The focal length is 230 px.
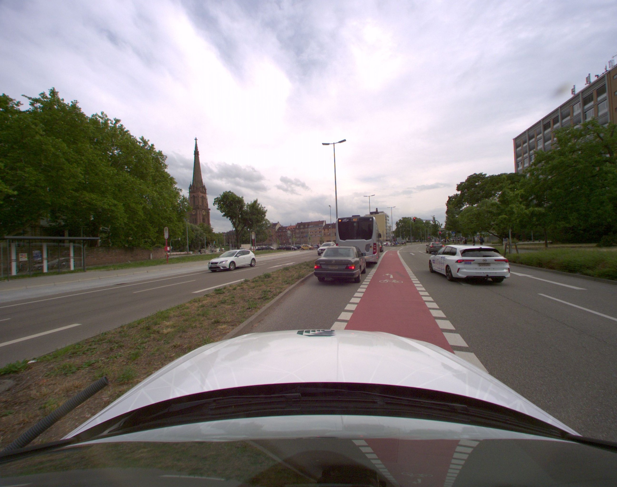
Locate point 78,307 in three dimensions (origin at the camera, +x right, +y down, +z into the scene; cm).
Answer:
(-710, 195, 698)

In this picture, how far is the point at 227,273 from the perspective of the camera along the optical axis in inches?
562

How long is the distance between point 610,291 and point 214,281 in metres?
13.6

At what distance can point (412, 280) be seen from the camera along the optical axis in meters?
9.41

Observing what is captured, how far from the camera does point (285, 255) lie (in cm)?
3671

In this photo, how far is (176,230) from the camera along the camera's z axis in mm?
42237

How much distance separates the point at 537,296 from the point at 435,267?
15.5 ft

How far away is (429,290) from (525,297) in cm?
230

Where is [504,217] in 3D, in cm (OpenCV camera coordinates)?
(1330, -168, 1604)

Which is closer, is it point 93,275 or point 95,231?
point 93,275

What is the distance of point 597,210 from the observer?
19702mm

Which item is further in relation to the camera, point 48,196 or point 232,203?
point 232,203

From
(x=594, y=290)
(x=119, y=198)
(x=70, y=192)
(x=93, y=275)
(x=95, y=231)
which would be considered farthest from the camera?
(x=95, y=231)

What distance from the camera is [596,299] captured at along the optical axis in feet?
19.3

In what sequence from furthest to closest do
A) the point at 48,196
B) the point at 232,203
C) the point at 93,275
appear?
the point at 232,203
the point at 48,196
the point at 93,275

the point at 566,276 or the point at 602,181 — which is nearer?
the point at 566,276

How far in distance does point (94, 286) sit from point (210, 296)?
34.7 ft

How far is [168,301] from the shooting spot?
265 inches

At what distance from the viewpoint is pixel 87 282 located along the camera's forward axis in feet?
44.1

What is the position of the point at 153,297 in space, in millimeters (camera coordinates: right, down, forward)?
(-5307, 1835, 7713)

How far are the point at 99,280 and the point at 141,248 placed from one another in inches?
1071

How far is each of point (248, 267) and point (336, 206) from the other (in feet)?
38.0

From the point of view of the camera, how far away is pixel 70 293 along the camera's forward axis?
10.4m
